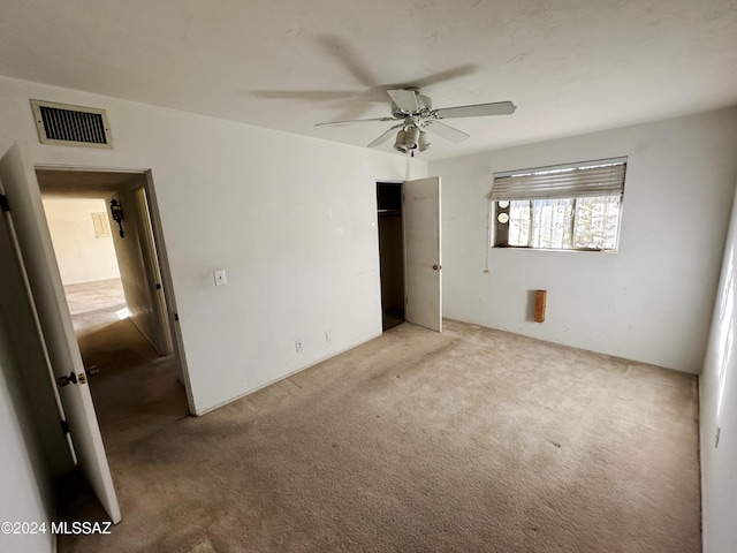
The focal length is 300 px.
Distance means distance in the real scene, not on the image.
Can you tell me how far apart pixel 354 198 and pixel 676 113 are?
294 centimetres

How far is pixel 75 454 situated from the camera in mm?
1993

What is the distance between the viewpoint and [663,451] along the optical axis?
2.00 m

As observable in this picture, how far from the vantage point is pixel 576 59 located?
1601mm

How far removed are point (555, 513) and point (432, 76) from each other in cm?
251

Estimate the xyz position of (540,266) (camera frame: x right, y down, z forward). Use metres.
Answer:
(2.06, -0.12, 3.61)

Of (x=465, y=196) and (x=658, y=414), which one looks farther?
(x=465, y=196)

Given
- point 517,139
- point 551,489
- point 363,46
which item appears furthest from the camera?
point 517,139

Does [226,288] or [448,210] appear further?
[448,210]

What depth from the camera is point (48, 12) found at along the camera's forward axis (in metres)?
1.11

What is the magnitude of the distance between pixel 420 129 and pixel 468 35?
817mm

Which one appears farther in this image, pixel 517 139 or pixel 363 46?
pixel 517 139

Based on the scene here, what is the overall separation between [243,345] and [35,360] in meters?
1.26

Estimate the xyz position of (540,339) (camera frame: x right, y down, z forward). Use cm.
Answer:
(213, 78, 374)

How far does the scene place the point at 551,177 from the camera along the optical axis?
339 cm

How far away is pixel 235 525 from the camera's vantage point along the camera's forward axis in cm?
160

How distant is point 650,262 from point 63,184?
6.20m

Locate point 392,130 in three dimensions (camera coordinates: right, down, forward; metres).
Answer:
(0.17, -1.06, 2.21)

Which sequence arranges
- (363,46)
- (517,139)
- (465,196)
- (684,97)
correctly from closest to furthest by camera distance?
1. (363,46)
2. (684,97)
3. (517,139)
4. (465,196)

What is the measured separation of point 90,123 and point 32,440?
1.83 metres

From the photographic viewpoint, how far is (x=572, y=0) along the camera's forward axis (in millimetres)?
1161

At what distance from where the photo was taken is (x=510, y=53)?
1.53 meters

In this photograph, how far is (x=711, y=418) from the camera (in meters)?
1.88
